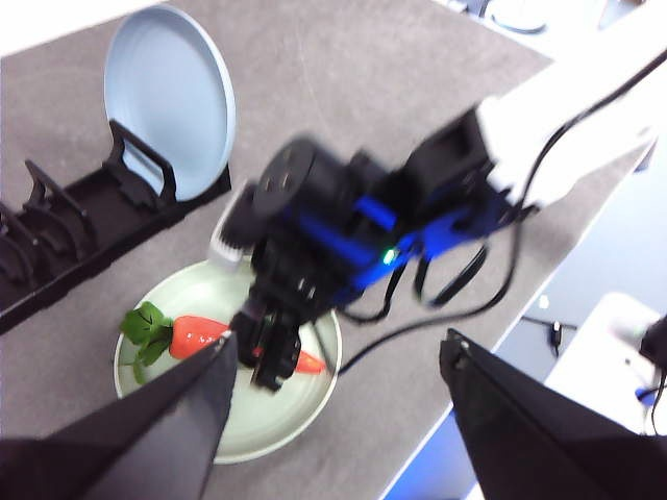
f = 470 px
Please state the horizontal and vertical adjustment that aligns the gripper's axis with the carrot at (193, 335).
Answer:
left: 13.0 centimetres, down: 14.5 centimetres
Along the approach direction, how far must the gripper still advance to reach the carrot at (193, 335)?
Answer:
25.1 centimetres
